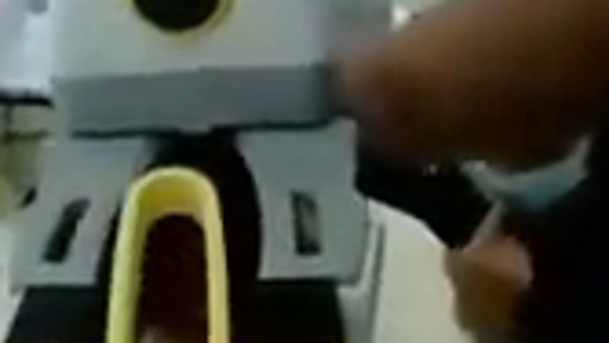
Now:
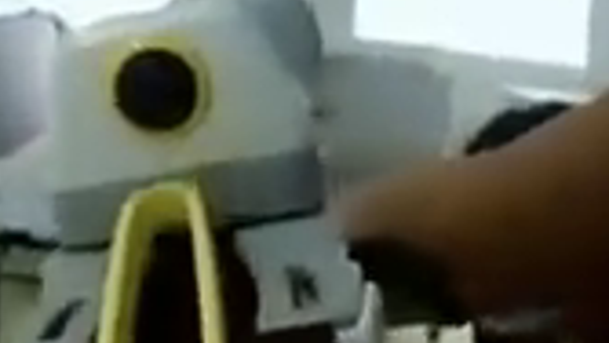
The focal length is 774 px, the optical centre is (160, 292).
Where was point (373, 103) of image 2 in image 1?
out of view
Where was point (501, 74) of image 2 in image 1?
out of view
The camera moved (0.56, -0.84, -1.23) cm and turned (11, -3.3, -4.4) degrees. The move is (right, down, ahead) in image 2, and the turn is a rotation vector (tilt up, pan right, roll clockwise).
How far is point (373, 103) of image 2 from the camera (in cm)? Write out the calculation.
Same point in image 1: out of view, so can't triangulate
Depth ~ 378.9 cm
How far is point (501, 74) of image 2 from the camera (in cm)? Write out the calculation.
Same point in image 1: out of view, so can't triangulate
Depth ~ 457.1 cm
